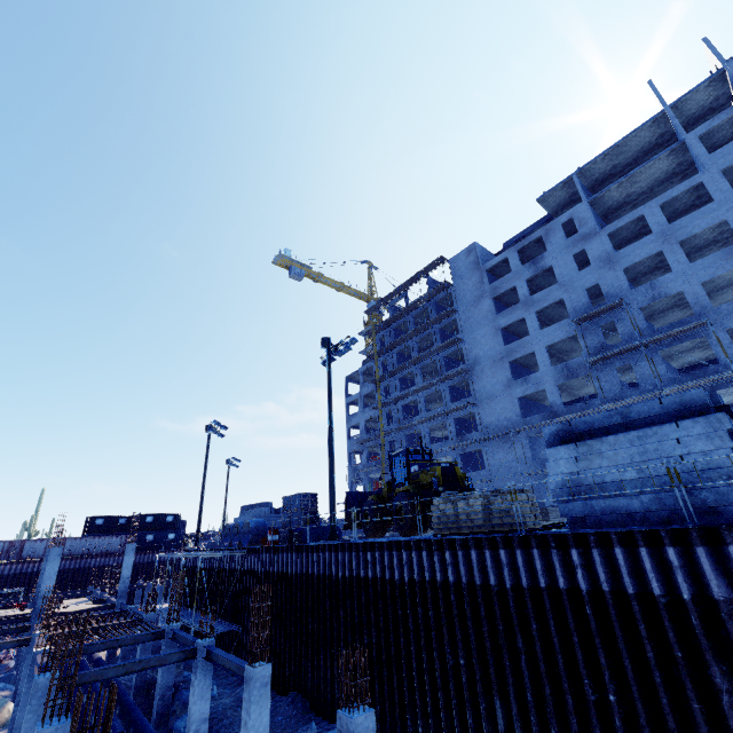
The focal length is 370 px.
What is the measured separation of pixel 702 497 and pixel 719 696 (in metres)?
3.57

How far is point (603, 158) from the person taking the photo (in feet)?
118

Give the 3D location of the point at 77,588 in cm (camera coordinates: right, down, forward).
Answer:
(-3531, 2706, 4475)

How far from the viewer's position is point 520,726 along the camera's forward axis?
9188 millimetres

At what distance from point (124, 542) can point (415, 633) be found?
54889mm

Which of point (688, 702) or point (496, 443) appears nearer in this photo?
point (688, 702)

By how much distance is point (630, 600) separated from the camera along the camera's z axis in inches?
317

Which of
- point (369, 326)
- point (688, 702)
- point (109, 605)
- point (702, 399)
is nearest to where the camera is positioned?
point (688, 702)

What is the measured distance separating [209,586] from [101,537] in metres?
34.7

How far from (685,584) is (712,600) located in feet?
1.41

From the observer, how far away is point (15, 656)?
33.7 meters

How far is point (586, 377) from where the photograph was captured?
34125 mm

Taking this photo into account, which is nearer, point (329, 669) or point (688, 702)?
point (688, 702)

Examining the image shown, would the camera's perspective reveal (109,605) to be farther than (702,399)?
Yes

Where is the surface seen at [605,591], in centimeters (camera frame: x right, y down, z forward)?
(550, 519, 845)

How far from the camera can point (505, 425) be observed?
3703 cm

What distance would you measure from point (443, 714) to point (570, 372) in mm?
29341

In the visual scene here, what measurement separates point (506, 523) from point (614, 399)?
80.2 ft

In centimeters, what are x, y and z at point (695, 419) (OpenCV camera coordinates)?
(757, 122, 842)

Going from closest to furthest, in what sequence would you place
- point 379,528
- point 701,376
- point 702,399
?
point 702,399, point 379,528, point 701,376

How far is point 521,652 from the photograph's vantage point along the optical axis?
375 inches

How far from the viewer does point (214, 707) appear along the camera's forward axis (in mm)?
16875

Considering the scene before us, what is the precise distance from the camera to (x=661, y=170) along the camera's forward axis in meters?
32.9
